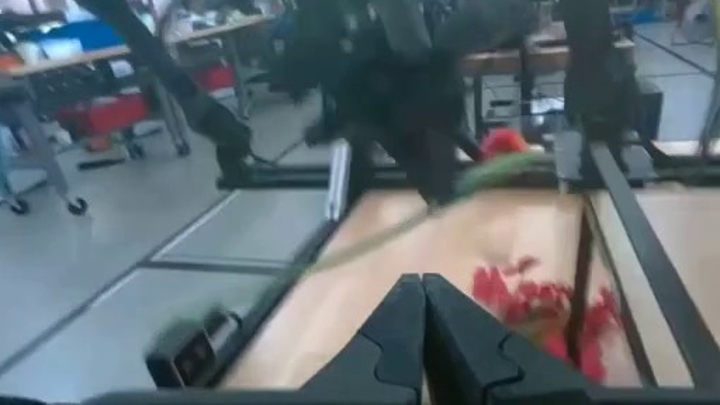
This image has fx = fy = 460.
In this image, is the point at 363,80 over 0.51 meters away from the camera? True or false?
false

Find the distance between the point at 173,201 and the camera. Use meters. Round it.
3.07 meters

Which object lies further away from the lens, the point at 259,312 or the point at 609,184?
the point at 259,312

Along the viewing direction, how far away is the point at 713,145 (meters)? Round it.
0.63 meters

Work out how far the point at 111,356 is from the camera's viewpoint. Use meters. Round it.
1.72 meters

